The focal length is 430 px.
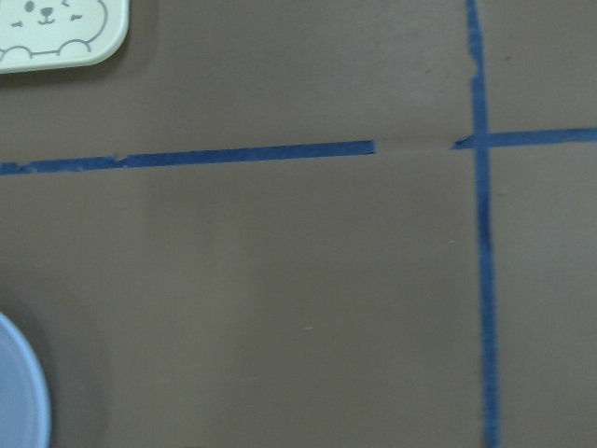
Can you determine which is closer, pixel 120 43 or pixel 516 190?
pixel 516 190

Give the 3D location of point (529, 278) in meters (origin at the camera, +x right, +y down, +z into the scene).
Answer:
(0.153, 0.037, 0.284)

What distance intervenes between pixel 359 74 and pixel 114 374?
27.7 centimetres

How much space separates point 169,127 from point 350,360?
21.2cm

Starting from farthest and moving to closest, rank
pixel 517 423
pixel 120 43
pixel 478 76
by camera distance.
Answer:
pixel 120 43
pixel 478 76
pixel 517 423

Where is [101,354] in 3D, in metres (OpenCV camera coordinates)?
(-0.142, 0.095, 0.308)

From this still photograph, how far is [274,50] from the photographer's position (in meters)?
0.317

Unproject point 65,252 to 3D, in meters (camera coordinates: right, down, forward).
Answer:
(-0.173, 0.022, 0.320)

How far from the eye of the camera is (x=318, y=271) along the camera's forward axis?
11.85 inches

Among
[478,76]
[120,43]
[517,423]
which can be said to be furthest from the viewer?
[120,43]

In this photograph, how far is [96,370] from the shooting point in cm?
30.8

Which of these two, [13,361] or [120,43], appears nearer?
[13,361]

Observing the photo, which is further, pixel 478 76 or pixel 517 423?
pixel 478 76

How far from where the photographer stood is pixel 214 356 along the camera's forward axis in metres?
0.302

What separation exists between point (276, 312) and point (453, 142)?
17.0 cm

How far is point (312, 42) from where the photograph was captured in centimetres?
31.4

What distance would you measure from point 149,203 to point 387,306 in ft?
0.609

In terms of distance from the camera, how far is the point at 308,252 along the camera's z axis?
0.303 meters

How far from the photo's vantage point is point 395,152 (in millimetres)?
301

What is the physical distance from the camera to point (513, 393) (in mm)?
280

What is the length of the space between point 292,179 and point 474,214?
0.127 metres

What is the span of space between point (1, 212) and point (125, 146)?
111mm

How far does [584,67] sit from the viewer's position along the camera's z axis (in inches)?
11.47
